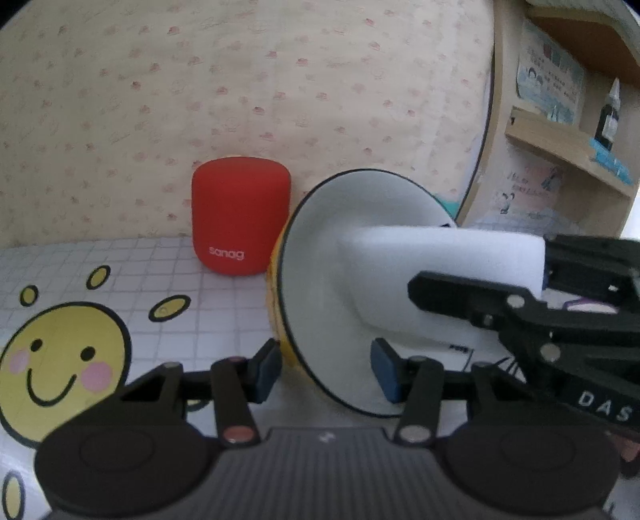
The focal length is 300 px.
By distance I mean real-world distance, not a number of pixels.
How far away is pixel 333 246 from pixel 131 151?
0.194 m

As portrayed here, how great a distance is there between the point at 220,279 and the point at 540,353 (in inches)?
8.07

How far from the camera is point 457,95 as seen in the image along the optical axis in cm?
23.9

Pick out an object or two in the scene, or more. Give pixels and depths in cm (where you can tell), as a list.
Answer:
- red speaker (239,216): 19.2 cm
- bowl (320,281)
- sponge (443,251): 12.7 cm
- desk (225,311): 19.2 cm

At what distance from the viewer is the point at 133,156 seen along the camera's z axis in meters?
0.203

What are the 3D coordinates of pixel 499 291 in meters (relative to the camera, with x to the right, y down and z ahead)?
(0.068, 0.008, 0.106)

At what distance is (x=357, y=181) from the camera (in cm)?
14.4

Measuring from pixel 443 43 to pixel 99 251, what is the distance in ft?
1.195

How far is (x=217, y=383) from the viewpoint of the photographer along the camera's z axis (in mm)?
83

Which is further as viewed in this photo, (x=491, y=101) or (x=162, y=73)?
(x=491, y=101)

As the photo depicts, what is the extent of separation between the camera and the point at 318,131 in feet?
0.784

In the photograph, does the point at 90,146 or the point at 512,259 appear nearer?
the point at 512,259

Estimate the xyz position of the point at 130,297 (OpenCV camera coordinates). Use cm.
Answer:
(-13.9, 1.8, 18.3)

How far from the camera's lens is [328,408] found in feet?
0.481

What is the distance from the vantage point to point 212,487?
0.041 metres

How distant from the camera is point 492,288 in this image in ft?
0.356

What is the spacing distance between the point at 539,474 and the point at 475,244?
101 millimetres

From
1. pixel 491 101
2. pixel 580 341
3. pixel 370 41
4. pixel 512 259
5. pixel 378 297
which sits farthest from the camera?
pixel 491 101
